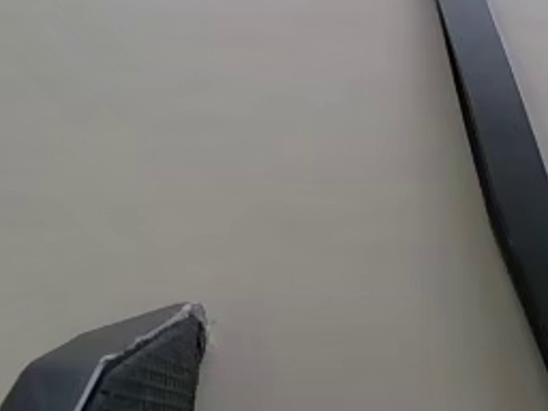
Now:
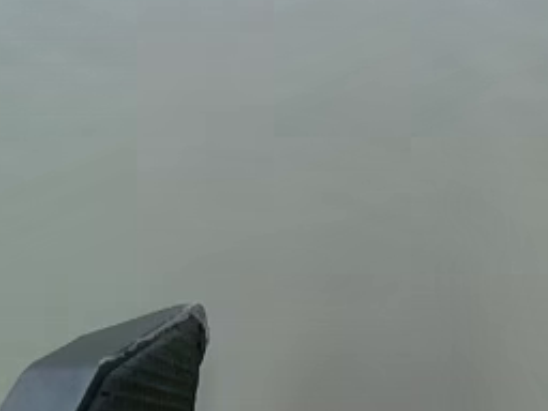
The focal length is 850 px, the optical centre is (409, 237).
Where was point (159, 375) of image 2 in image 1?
on the gripper
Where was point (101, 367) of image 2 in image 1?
on the gripper
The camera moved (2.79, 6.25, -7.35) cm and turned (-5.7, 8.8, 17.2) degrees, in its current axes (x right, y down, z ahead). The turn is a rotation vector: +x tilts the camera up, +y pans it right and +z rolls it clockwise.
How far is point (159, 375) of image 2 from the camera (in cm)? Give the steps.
Same point in image 1: it moves with the camera, so can't triangulate
Depth ~ 8.4 cm
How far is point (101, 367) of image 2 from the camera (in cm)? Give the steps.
Same point in image 1: it moves with the camera, so can't triangulate
Depth ~ 7.3 cm
